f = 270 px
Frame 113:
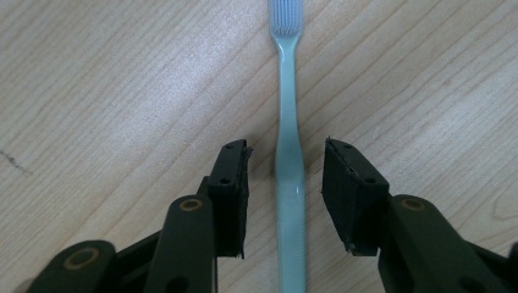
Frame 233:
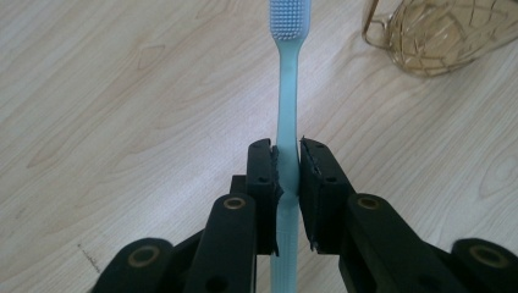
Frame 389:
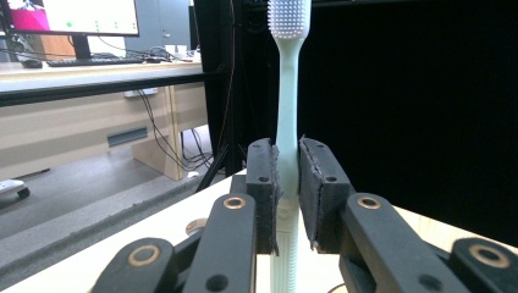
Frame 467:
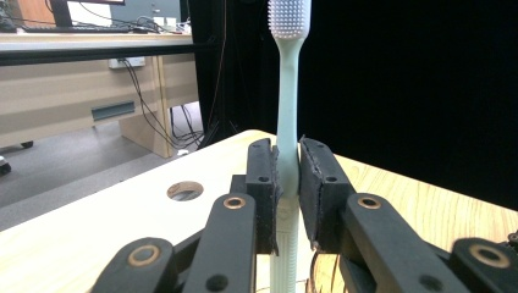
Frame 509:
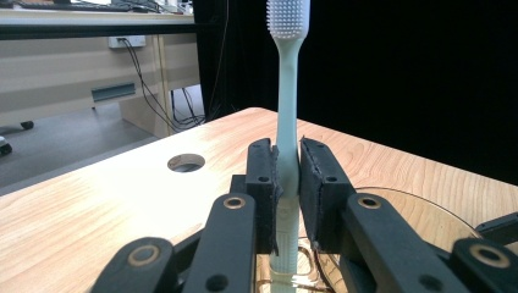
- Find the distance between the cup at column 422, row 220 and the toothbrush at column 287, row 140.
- The distance is about 101 mm.
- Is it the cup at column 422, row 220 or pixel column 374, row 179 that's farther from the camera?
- Pixel column 374, row 179, I'd say.
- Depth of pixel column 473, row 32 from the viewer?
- The depth is 644 mm.
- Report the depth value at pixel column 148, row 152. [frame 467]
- Pixel column 148, row 152 sits about 1668 mm away.
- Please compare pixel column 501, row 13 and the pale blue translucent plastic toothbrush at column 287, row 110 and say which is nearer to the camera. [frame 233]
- The pale blue translucent plastic toothbrush at column 287, row 110 is the nearer one.
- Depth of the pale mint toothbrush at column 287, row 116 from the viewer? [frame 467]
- That's 104 mm.
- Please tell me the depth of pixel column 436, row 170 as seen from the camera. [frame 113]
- Roughly 116 mm from the viewpoint.
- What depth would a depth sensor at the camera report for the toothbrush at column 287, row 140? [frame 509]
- It's about 104 mm away.
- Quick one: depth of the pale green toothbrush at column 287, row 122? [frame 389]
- 105 mm from the camera.
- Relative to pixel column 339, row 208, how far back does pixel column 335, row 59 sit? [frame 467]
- Around 786 mm deeper.
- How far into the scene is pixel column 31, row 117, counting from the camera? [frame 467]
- 1064 mm or so.
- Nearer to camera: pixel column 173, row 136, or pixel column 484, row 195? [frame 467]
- Pixel column 484, row 195, I think.
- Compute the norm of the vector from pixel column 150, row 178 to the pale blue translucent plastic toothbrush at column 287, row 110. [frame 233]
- Just about 160 mm.
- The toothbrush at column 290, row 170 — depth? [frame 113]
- Roughly 112 mm from the viewpoint.
